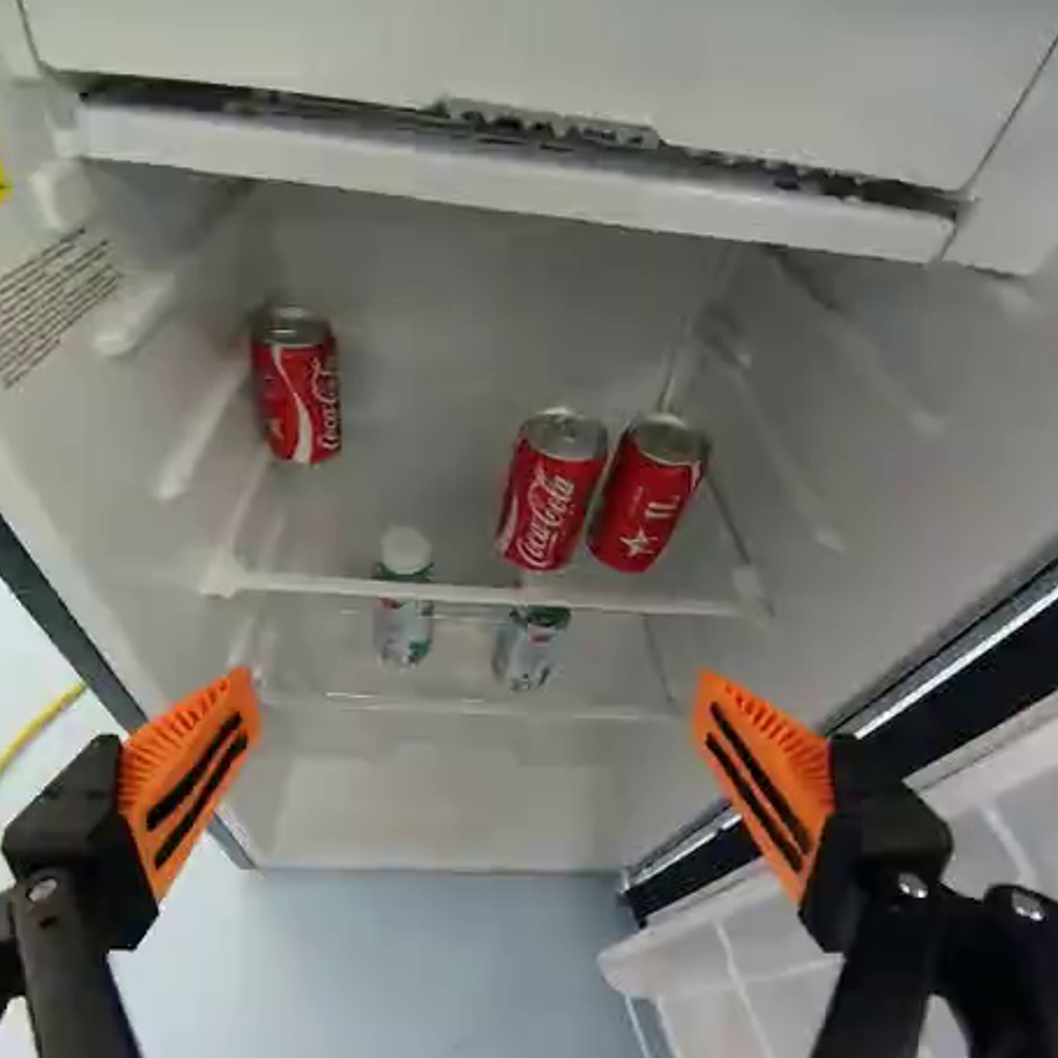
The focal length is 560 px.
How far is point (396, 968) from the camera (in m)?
0.56
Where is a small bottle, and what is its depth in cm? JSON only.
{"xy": [405, 633], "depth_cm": 50.9}
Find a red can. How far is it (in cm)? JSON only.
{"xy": [547, 491], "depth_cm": 34.8}
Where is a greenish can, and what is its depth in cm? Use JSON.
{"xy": [533, 645], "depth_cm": 48.4}
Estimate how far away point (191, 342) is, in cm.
31.8
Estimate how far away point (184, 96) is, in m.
0.20
